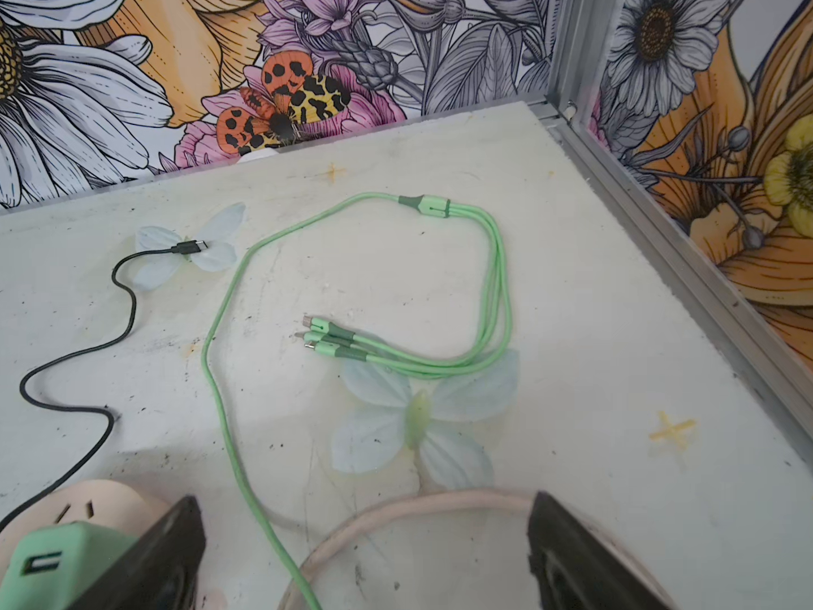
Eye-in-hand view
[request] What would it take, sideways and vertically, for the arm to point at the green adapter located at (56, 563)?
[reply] Jog 10.0 cm left and 4.1 cm down.
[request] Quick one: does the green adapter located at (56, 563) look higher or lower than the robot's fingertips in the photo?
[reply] In the photo, the green adapter located at (56, 563) appears lower than the robot's fingertips.
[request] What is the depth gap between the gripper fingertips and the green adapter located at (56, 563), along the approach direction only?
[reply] 1.4 cm.
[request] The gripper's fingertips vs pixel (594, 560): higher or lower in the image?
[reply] In the image, the gripper's fingertips appear higher than pixel (594, 560).
